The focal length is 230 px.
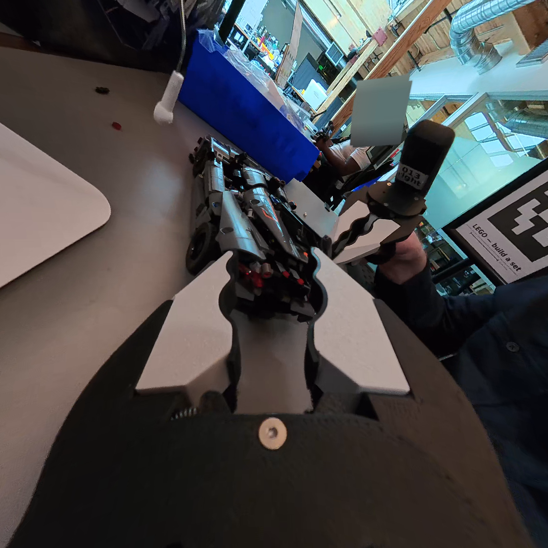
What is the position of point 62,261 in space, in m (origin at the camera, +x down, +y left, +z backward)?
(-0.007, 0.129, -0.140)

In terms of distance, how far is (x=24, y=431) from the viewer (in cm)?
9.4

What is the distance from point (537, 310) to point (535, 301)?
0.051 feet

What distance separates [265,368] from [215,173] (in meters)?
0.199

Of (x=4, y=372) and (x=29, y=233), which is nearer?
(x=4, y=372)

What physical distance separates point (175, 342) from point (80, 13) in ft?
1.343

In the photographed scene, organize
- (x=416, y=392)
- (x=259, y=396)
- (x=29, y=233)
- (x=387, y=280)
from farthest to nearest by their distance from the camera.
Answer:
(x=387, y=280)
(x=259, y=396)
(x=29, y=233)
(x=416, y=392)

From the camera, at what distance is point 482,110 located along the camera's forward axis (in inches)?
135.46

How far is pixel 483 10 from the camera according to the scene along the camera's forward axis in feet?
8.360

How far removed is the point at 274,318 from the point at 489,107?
197.07 inches

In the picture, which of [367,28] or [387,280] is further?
[367,28]

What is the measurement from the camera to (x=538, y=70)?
8.520 feet

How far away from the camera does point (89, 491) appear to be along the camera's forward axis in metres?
0.042

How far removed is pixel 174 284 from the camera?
0.184 meters

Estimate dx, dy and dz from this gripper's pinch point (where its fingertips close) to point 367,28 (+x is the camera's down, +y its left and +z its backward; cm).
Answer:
(-519.0, -198.7, -472.2)

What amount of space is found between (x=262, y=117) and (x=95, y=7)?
0.827 feet

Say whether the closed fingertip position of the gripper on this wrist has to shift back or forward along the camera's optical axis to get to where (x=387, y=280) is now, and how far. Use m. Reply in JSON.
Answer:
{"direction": "forward", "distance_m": 0.270}

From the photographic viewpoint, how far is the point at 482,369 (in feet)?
1.167

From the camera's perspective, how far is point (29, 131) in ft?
0.582

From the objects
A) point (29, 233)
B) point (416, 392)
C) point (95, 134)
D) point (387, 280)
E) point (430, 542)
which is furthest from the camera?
point (387, 280)

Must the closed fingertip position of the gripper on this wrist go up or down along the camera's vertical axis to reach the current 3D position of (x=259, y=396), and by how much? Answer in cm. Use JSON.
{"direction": "down", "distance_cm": 10.8}

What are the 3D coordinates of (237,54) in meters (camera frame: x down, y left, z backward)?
(-0.361, 0.061, -0.379)

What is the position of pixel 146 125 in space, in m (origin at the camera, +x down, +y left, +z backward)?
(-0.189, 0.163, -0.294)

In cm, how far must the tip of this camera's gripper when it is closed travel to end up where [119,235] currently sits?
12.2

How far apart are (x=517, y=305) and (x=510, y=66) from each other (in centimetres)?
470.4

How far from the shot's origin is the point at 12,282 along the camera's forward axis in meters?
0.120
